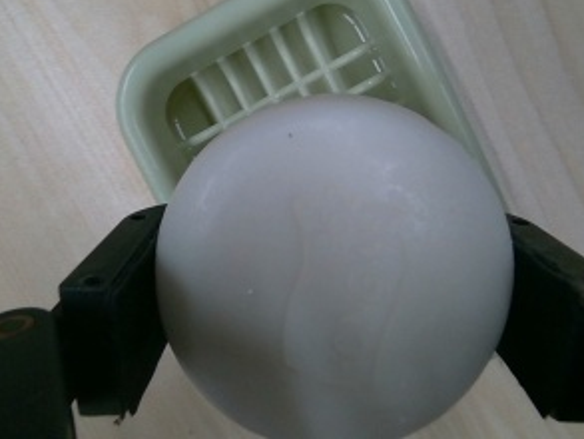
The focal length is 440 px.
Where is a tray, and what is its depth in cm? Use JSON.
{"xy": [156, 80], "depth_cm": 11.9}
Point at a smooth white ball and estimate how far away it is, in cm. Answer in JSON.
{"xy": [335, 268], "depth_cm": 6.8}
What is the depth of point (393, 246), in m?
0.068
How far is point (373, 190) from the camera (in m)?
0.068
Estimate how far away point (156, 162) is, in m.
0.119
